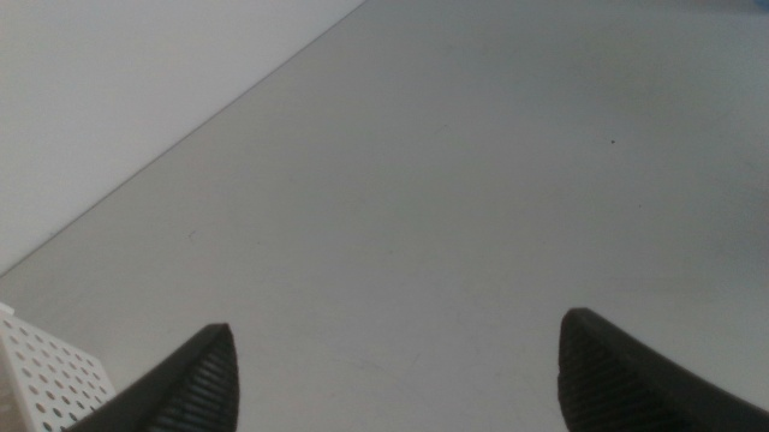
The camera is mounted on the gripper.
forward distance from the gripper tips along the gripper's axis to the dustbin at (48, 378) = 23.2 centimeters
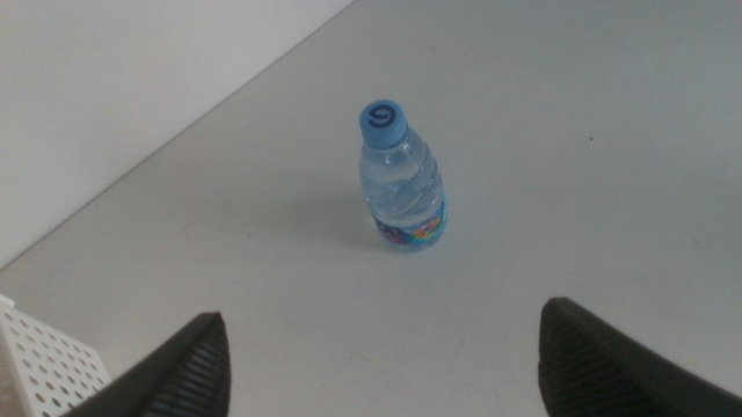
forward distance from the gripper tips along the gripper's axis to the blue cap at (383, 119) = 24.7 centimeters
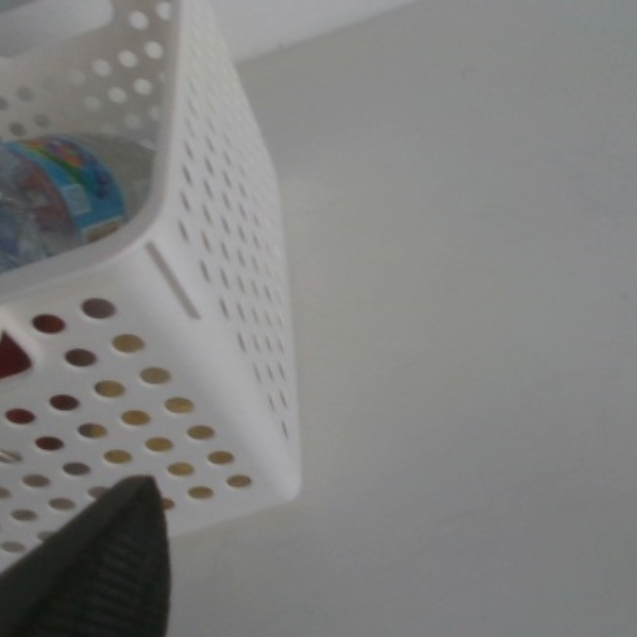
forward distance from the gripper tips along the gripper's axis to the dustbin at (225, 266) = 16.5 centimeters
